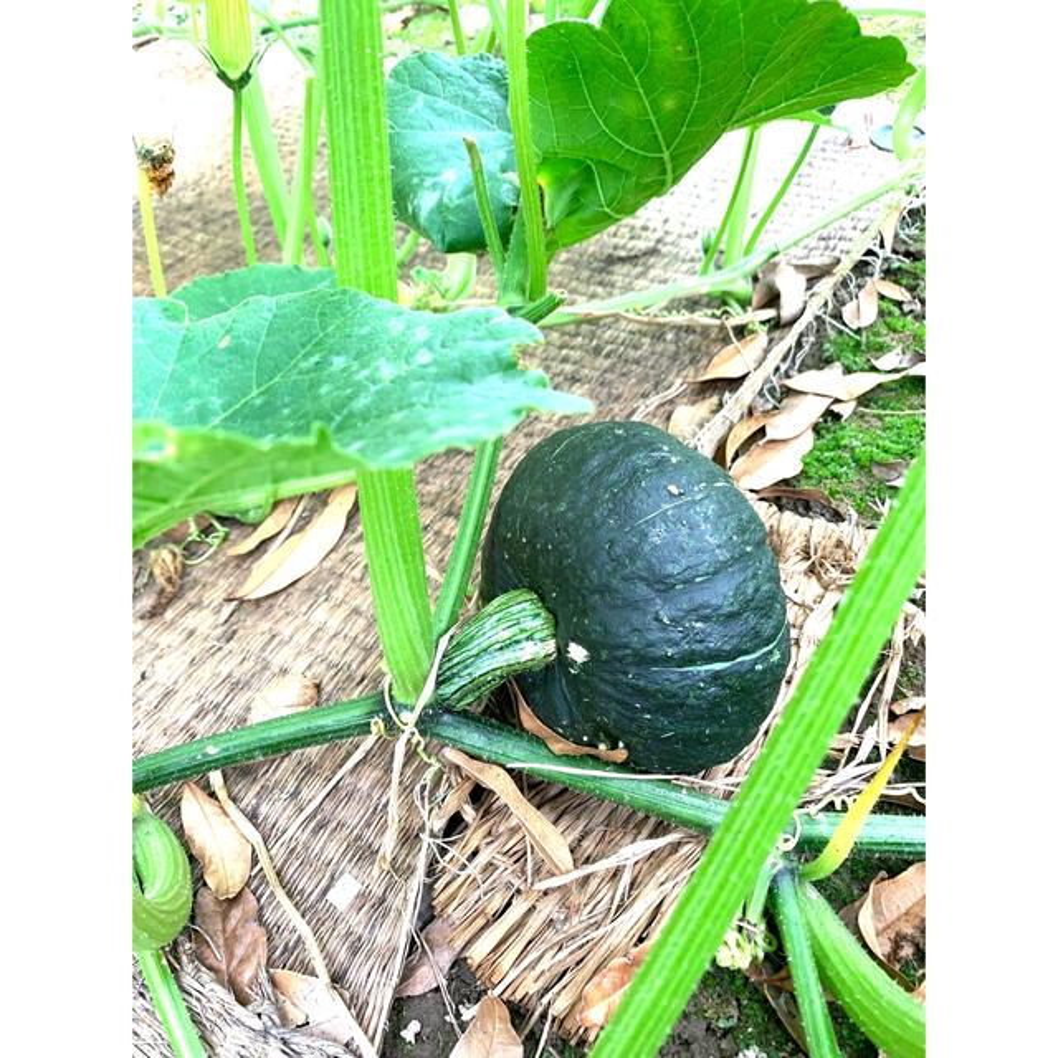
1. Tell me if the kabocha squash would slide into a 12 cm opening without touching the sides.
No
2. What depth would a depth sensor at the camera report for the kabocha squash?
The depth is 77.4 cm.
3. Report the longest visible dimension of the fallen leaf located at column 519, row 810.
around 8.9 cm
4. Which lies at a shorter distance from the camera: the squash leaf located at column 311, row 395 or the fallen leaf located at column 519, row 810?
The squash leaf is the nearer one.
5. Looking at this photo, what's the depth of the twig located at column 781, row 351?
The twig located at column 781, row 351 sits about 102.0 cm away.
